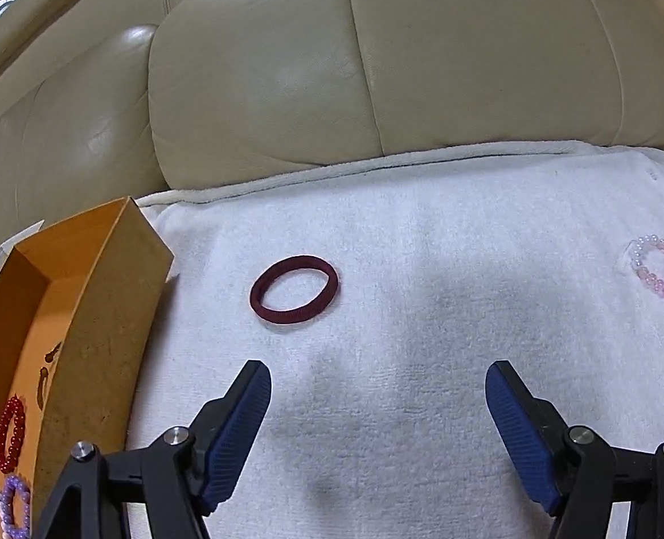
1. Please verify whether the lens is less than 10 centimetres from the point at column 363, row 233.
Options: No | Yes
No
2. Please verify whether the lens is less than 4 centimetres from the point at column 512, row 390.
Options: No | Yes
No
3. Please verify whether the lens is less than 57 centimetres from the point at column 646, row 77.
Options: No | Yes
Yes
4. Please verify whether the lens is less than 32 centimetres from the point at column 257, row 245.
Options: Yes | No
Yes
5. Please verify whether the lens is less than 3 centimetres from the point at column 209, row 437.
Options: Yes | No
No
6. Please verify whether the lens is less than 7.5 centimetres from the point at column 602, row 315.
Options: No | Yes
No
